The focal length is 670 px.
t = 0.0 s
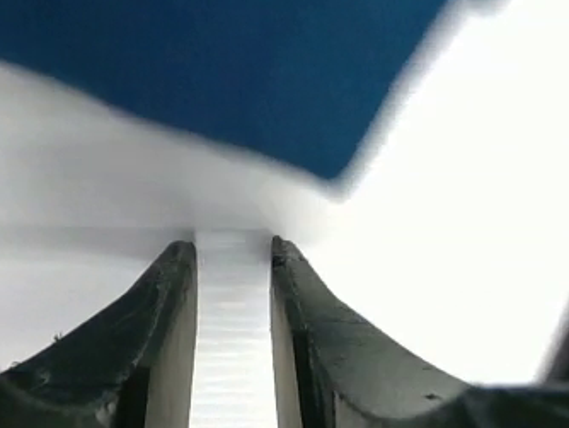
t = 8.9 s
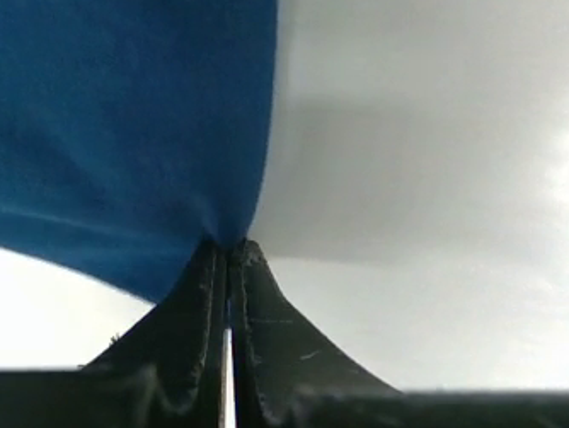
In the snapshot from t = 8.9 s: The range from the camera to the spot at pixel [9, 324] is 0.207 m.
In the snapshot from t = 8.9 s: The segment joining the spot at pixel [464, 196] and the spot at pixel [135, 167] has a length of 0.064 m.
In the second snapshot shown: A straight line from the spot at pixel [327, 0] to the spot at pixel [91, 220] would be 0.072 m long.
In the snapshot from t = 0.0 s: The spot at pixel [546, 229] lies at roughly 0.160 m from the camera.
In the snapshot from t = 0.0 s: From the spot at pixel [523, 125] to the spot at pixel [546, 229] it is 0.029 m.
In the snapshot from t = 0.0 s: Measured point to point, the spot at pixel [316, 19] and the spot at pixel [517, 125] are 0.051 m apart.
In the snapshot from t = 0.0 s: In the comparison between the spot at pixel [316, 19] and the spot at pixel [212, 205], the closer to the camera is the spot at pixel [316, 19].
